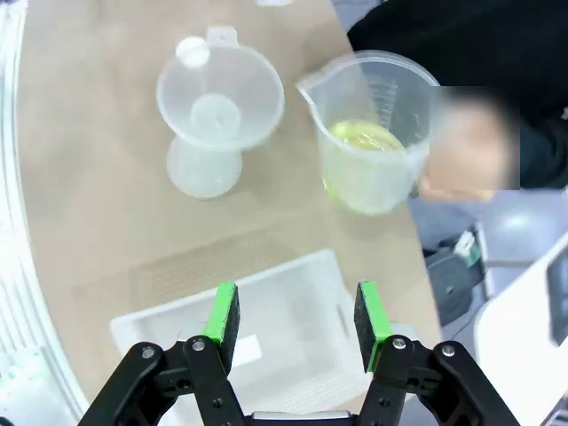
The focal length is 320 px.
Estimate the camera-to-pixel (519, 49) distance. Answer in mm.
Approximately 329 mm
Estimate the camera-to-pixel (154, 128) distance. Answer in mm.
Approximately 425 mm
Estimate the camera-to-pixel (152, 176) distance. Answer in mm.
Approximately 419 mm
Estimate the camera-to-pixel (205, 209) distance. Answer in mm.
Approximately 437 mm
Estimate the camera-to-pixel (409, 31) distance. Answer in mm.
Approximately 461 mm
